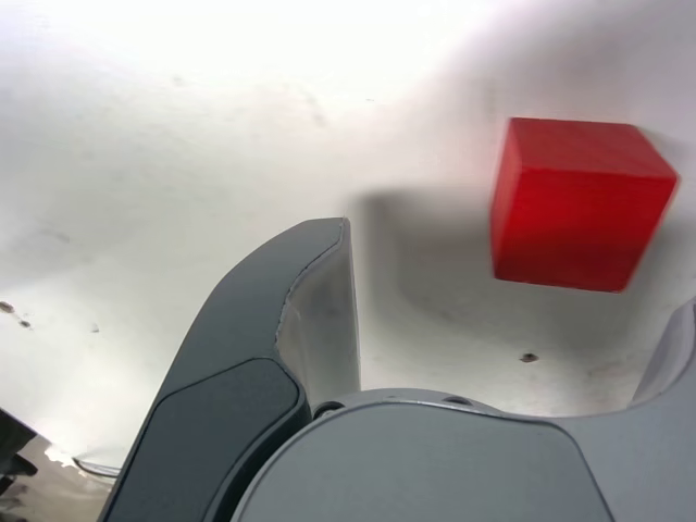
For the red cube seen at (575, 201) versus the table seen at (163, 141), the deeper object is the table.
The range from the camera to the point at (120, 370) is 305 mm.
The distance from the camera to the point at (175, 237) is 212 mm.
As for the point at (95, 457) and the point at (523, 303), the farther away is the point at (95, 457).
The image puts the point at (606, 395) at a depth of 217 mm.
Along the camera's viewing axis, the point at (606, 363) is 203 mm out.
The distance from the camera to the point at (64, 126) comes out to 185 mm.
